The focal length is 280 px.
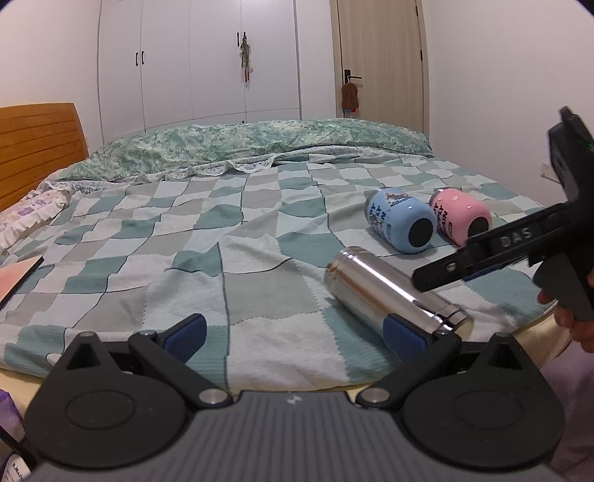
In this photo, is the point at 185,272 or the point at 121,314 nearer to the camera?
the point at 121,314

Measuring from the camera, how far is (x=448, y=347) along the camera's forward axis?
0.081m

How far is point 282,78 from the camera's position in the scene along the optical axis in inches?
76.41

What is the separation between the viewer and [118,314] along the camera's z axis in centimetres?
27.9

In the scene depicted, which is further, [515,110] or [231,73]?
[231,73]

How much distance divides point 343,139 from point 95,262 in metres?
0.978

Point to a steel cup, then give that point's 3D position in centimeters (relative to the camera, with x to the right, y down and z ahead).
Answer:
[390, 289], at (8.4, 3.8, 23.6)

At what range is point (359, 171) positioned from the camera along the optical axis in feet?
2.955

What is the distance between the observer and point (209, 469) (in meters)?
0.038

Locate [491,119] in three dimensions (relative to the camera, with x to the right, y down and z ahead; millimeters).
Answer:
(1453, -953, 1523)

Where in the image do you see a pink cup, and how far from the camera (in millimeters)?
[460, 219], 383 millimeters

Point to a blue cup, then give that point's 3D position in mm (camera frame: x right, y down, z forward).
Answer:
(401, 224), at (150, -32, 375)

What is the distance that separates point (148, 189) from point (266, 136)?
520 millimetres

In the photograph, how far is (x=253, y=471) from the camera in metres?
0.040

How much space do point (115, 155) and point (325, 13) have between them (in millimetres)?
2011

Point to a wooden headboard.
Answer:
(37, 141)

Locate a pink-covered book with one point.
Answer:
(19, 278)

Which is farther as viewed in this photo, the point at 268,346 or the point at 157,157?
the point at 157,157

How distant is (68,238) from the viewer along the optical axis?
20.44 inches

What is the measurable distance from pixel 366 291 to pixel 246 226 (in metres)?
0.287

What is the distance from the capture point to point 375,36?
6.070ft

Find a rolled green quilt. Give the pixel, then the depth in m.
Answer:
[241, 148], 1.042 m

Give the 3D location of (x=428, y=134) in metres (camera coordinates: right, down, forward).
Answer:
(1.296, -1.103, 2.328)
